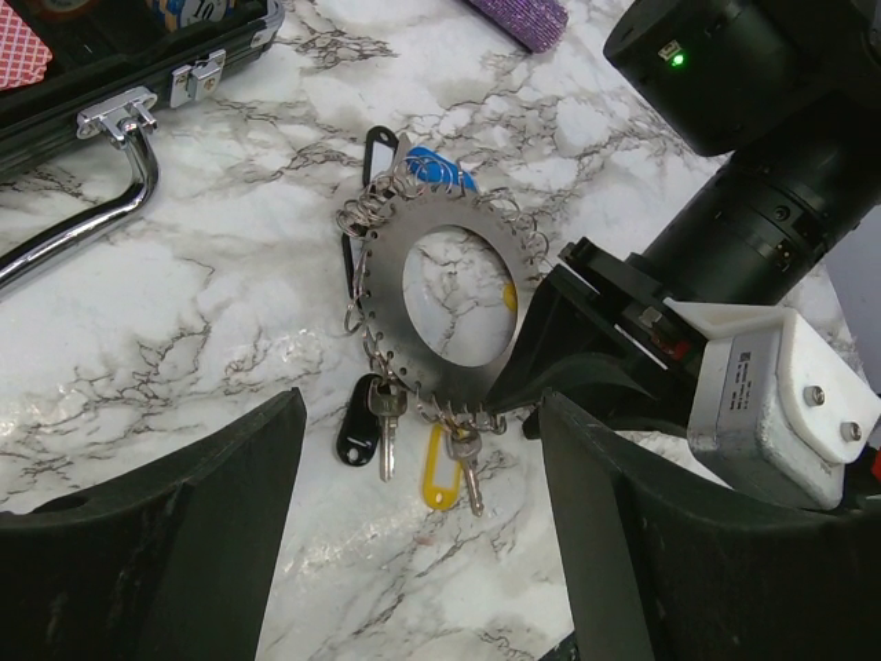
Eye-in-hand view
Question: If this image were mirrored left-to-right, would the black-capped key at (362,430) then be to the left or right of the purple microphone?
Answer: right

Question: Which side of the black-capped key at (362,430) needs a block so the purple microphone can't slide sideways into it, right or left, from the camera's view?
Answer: right

